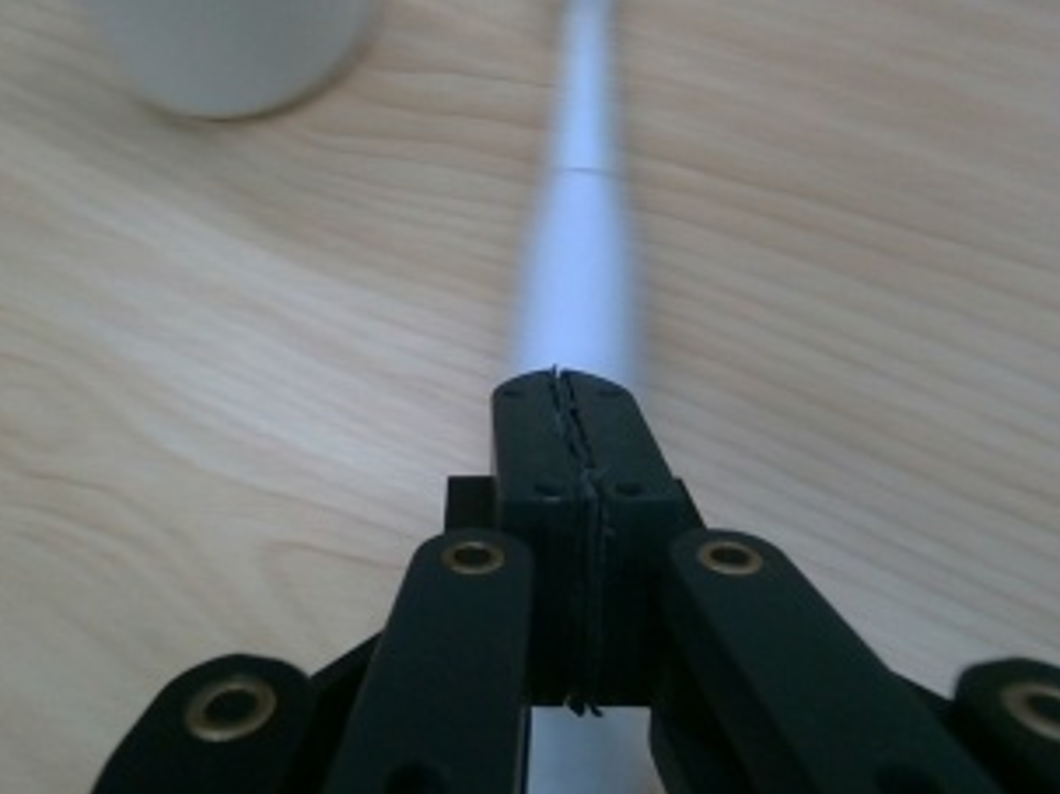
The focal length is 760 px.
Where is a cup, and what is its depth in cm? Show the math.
Location: (232, 36)
Endpoints: (110, 41), (358, 41)
Size in the image = 358 - 110 = 248 px
True size: about 5.8 cm
Depth = focal length * true size / size in the image = 760 * 5.8 / 248 = 17.8 cm
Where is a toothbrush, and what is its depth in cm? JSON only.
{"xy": [578, 323], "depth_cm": 15.9}
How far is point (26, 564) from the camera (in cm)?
15.0
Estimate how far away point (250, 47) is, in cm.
17.5
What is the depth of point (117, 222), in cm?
18.5
